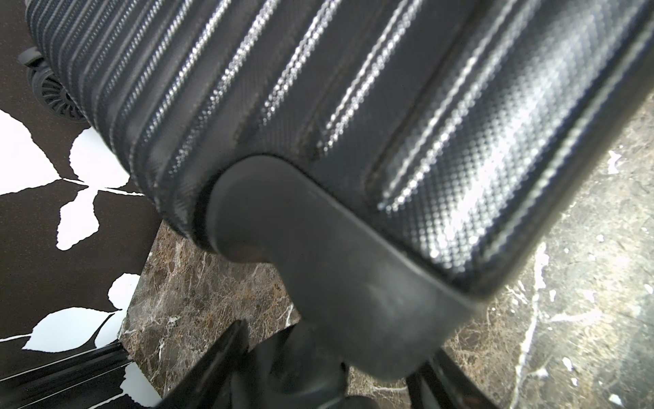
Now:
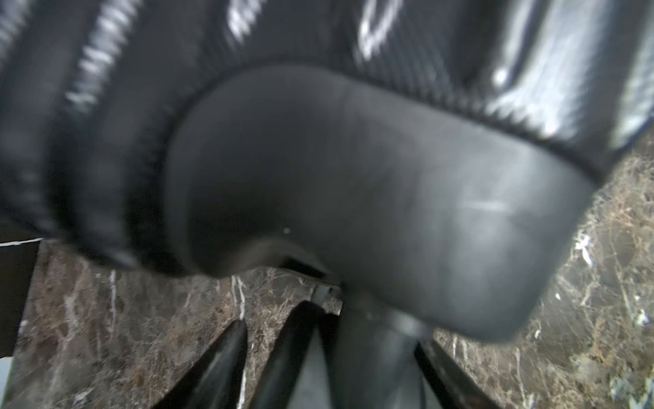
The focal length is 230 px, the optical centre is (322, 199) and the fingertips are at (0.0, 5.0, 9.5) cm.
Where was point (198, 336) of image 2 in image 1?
[257, 304]
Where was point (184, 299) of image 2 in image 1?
[252, 269]
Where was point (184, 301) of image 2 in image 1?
[252, 271]
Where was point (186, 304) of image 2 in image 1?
[253, 274]
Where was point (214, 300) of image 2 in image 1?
[275, 277]
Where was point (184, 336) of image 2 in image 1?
[247, 299]
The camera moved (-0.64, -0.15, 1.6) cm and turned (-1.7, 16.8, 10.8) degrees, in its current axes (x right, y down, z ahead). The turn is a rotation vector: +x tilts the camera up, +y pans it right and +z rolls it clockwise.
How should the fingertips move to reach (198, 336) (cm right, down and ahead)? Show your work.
In image 1: (257, 304)
Lens distortion: small, but non-square pixels can throw off triangulation
Depth by eye ≈ 26.8 cm
Right of the camera ≈ -14.5 cm
Down from the camera ≈ 15.1 cm
Offset = (right, down, depth) - fingertips = (-14.5, 15.1, 26.8) - (0.0, 5.0, 9.5) = (-14.5, 10.1, 17.3) cm
Between the fingers? no
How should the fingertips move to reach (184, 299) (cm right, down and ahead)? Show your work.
In image 1: (252, 269)
Lens distortion: small
Corrected for the turn = (252, 269) rotated by (1.7, -16.8, -10.8) degrees = (187, 291)
Disparity in y = 291 - 299 = -8 px, too small to triangulate
Depth by eye ≈ 27.4 cm
Right of the camera ≈ -16.6 cm
Down from the camera ≈ 11.2 cm
Offset = (right, down, depth) - fingertips = (-16.6, 11.2, 27.4) - (0.0, 5.0, 9.5) = (-16.6, 6.2, 17.9) cm
Between the fingers? no
